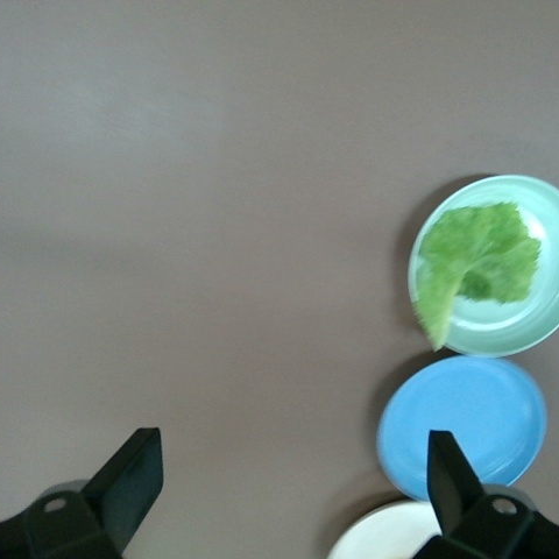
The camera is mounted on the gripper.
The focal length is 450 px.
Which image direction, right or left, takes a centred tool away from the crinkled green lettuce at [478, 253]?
Left.
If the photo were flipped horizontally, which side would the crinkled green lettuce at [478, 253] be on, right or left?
Left.
